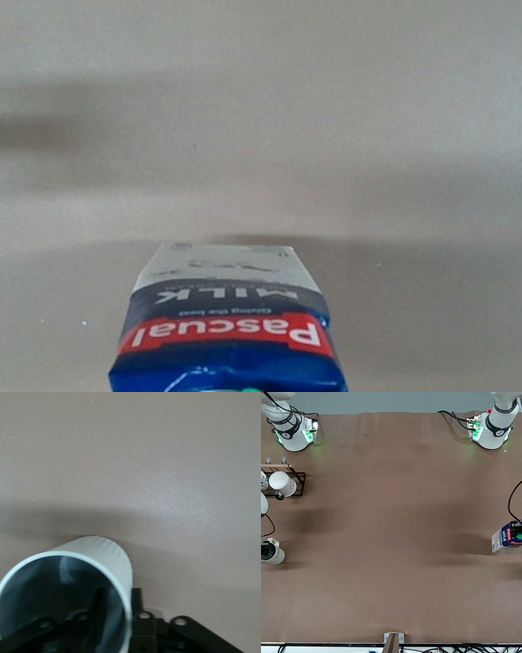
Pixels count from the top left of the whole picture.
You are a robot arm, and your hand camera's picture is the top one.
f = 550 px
the carton at (225,365) distance from lens (cm): 12.7
measured depth of pixel (388,334) (cm): 39.1
pixel (153,384)/pixel (202,236) closer to camera: pixel (153,384)
real distance pixel (149,10) to the carton at (225,365) (cm): 30.2
pixel (78,235) camera distance (cm): 38.4
